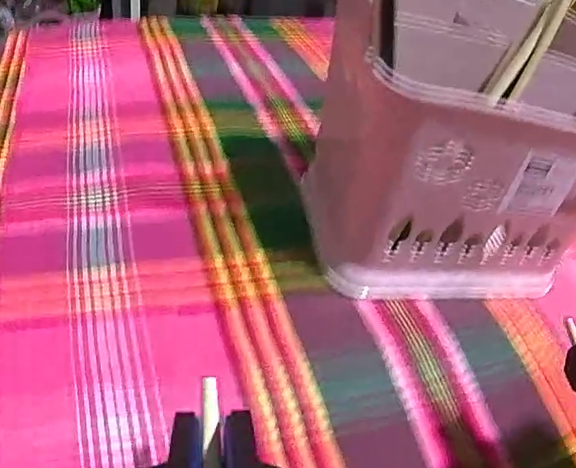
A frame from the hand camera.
depth from camera for the spot at pixel 502,286
Measure in centimeters.
Its depth is about 25.9 centimetres.

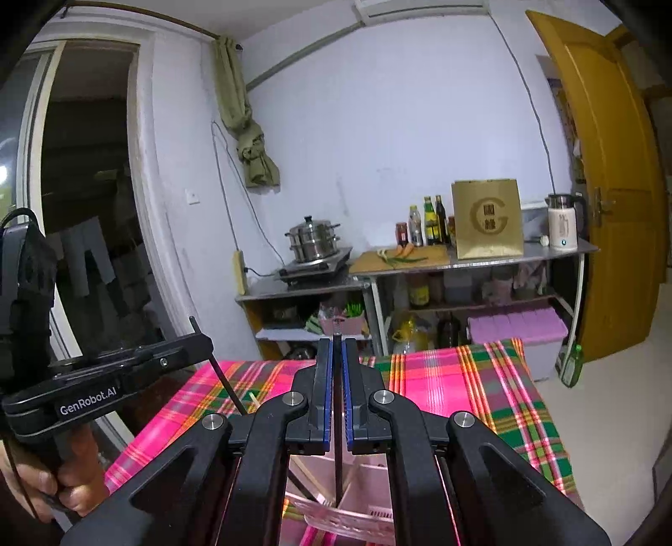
depth from camera for the spot at pixel 263,433
Measure in centimeters.
Its depth is about 6.1 centimetres.

